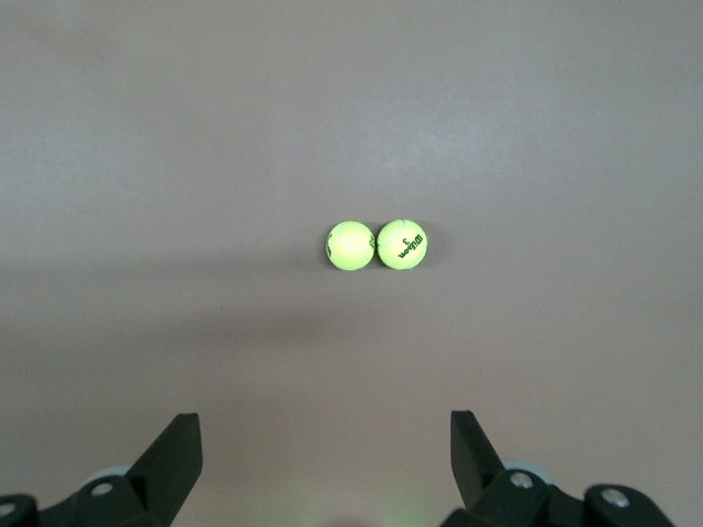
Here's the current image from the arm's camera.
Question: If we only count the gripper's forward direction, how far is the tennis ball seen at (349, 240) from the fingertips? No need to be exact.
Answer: 41 cm

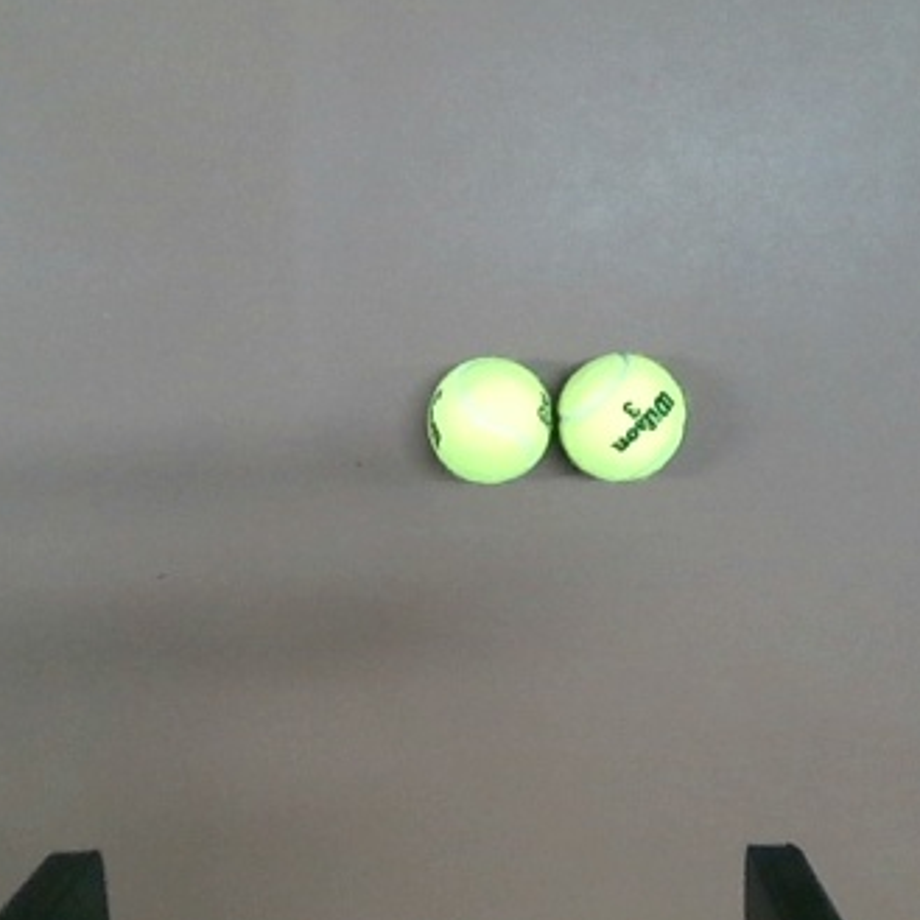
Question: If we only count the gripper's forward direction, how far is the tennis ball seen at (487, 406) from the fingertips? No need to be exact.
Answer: 40 cm

